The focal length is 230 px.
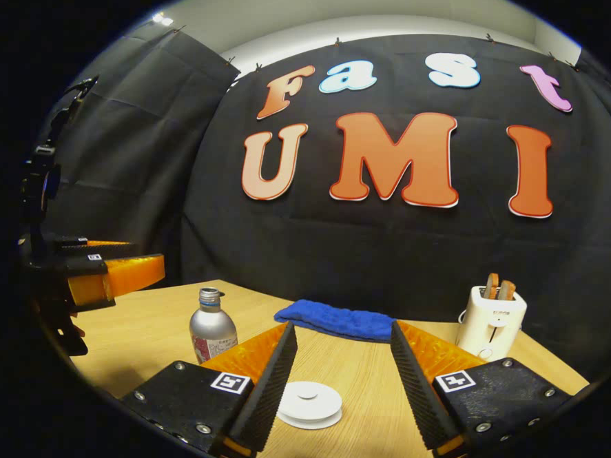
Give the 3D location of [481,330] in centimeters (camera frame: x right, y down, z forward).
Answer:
(31.3, 22.0, 26.6)

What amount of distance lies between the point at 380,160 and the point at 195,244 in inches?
35.50

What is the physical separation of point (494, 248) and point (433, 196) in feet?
0.75

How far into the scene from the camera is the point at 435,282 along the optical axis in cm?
50.1

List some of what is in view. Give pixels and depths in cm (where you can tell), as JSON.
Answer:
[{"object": "bottle", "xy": [213, 326], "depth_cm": 22.4}, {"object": "white round teacup lid", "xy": [308, 403]}]

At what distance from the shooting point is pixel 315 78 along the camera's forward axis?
2.374ft

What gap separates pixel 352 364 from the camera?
1.164 feet

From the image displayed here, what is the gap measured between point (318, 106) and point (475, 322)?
865mm

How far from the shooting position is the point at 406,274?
0.54 metres

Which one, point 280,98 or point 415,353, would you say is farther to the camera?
point 280,98

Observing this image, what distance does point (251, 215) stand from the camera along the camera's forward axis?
79.9cm

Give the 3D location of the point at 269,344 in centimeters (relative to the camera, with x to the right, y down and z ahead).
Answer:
(-2.4, 7.8, 11.5)

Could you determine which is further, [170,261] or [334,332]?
[170,261]

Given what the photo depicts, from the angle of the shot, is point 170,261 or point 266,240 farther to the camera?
point 170,261

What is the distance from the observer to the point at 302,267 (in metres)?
0.70

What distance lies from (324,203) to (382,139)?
27.7 centimetres

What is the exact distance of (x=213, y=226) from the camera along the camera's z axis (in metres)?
0.92

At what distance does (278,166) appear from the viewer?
749 mm
